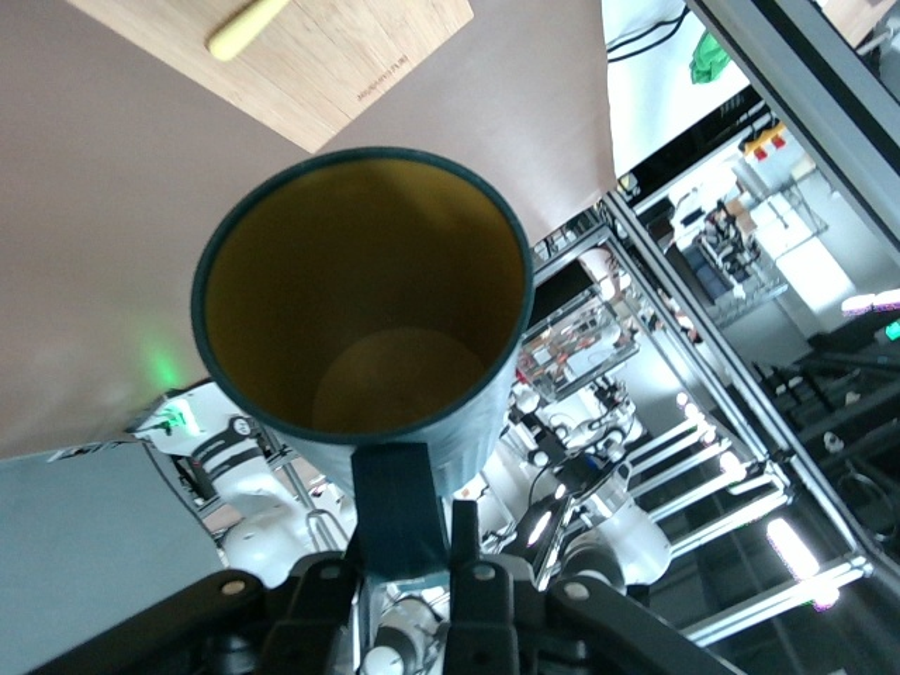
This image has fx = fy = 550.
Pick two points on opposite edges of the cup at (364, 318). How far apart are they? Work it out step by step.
True size ≈ 8.0 cm
Edges: (194, 276), (516, 356)
Size in the image = √((516 − 194)² + (356 − 276)²) = 332 px
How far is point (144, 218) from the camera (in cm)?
59.6
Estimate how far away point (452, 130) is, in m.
0.800
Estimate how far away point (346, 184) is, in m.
0.154
